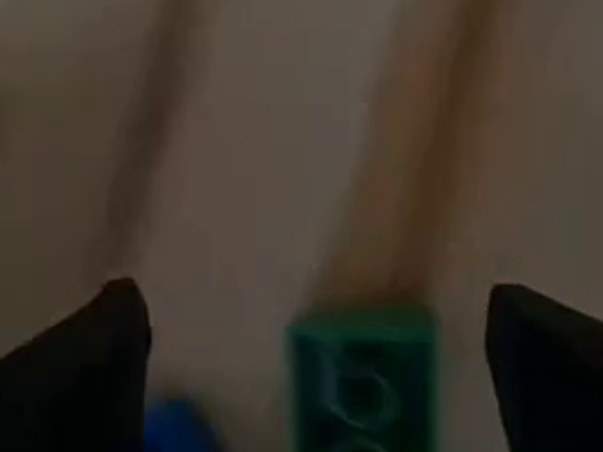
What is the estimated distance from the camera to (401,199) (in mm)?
176

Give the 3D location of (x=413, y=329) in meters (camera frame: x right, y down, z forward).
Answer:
(0.023, 0.021, 0.159)

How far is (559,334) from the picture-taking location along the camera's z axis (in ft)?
0.29

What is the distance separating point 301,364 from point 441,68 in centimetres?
7.2

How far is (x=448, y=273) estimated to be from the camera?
177 mm

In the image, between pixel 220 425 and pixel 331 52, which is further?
pixel 220 425

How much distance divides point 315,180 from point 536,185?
0.163 feet

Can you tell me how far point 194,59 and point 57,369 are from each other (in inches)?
4.58

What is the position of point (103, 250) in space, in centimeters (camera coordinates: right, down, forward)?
(-5.1, 0.6, 19.1)

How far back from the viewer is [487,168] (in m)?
0.17

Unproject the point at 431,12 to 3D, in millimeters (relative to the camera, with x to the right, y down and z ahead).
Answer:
(29, -47, 167)

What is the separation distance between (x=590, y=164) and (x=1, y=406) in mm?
138

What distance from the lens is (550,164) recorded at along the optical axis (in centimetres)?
16.9

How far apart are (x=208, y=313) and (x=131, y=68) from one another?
63 mm

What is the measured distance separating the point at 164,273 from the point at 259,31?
64 millimetres

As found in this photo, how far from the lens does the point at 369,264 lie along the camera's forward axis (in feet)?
0.59

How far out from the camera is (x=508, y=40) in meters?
0.17

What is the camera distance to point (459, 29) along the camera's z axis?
167 millimetres

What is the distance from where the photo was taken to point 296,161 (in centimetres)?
17.8

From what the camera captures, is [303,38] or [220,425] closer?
[303,38]
